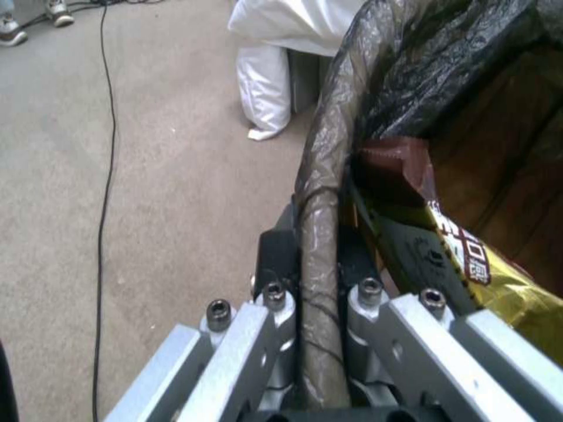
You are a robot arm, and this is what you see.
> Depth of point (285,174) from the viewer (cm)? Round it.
approx. 81 cm
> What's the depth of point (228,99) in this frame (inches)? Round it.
approx. 41 in
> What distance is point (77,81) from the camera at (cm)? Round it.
approx. 112 cm
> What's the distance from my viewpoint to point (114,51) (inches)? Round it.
approx. 50 in
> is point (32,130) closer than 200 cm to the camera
yes
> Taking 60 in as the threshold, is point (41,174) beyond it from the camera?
no
